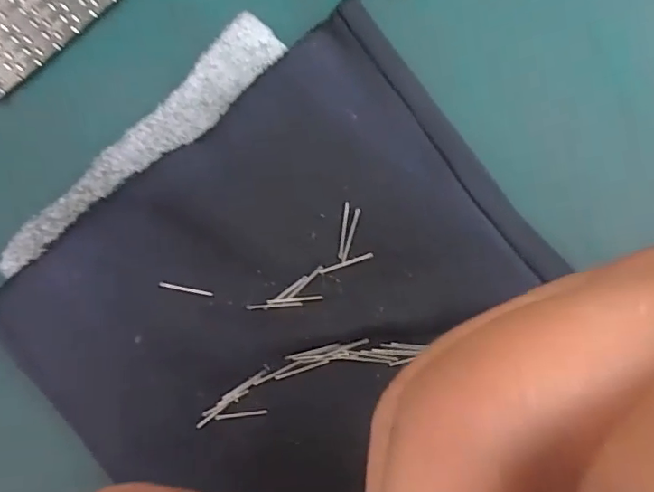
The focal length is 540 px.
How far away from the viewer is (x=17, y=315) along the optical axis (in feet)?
0.66

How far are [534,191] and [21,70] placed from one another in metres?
0.20

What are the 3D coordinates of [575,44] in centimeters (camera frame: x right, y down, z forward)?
(8.6, -7.0, 19.1)

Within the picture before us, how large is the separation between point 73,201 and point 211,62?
0.07 meters

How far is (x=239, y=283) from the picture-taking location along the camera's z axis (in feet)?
0.64

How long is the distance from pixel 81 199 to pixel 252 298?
76 mm

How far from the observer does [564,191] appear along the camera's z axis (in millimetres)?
197

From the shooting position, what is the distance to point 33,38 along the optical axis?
19.6 centimetres

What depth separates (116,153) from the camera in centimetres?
19.5

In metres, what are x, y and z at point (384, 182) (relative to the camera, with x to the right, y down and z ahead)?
(0.019, -0.022, 0.189)

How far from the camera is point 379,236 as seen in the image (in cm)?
19.1

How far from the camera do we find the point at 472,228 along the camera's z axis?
189 mm

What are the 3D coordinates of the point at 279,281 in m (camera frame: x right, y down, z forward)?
(-0.018, 0.013, 0.194)

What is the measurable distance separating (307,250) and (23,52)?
0.14m

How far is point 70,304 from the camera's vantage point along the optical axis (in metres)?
0.20

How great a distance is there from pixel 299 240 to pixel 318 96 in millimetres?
52

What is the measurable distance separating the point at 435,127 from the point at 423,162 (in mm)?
14

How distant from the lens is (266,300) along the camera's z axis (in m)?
0.19
